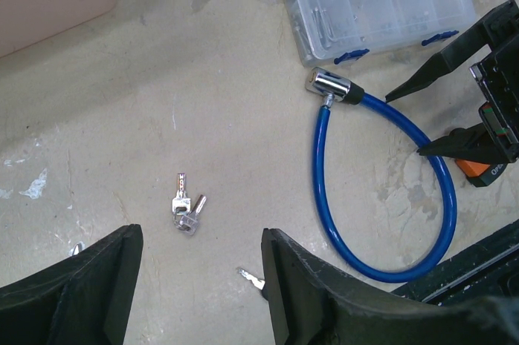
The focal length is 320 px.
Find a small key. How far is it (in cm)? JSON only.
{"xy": [181, 202], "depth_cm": 31.4}
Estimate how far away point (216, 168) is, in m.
0.33
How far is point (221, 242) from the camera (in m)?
0.32
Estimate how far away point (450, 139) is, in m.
0.34
